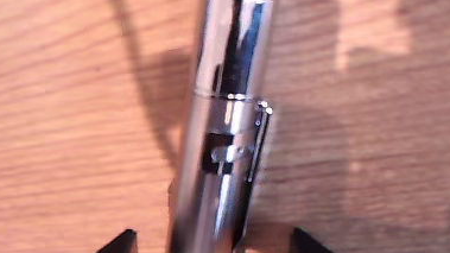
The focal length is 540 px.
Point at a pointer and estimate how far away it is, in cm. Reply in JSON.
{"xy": [215, 190], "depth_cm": 12.2}
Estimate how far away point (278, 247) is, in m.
0.138
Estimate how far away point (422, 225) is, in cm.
12.2
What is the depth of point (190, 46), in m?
0.131
